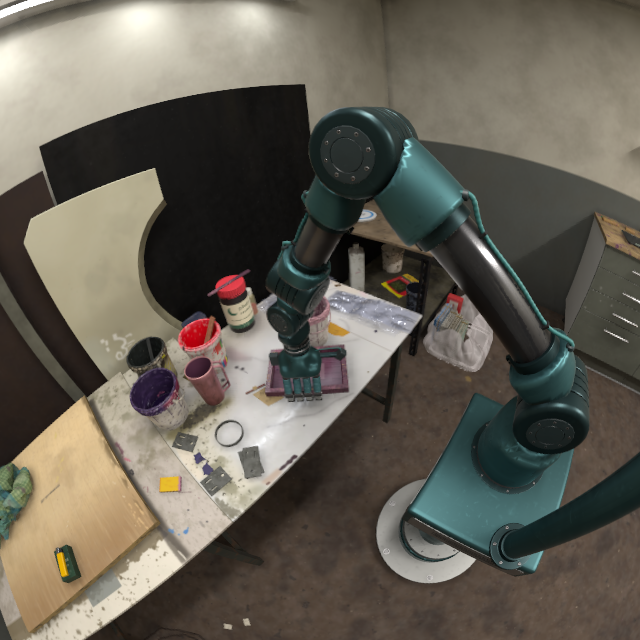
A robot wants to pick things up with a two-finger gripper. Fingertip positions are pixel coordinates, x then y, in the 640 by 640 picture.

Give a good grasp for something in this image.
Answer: [[192, 389], [220, 371]]

